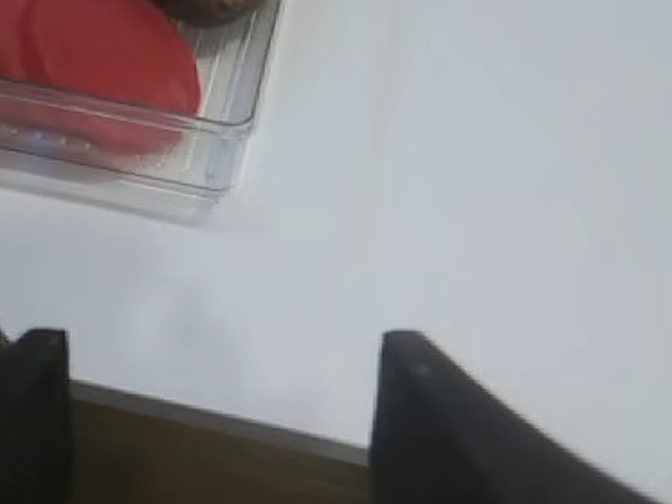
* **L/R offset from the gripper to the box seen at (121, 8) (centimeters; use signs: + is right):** -4.4
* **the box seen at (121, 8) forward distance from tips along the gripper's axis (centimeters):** 28.8
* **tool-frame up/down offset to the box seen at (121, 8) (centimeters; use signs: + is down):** -1.0
